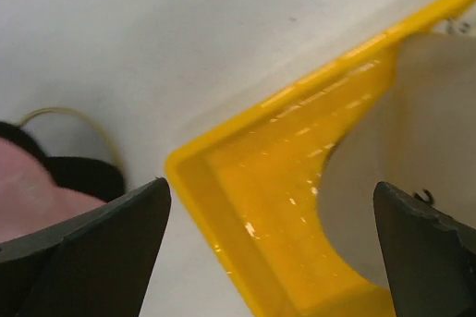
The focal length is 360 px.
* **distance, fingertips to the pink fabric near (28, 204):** 0.213 m.
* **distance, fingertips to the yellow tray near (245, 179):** 0.241 m.
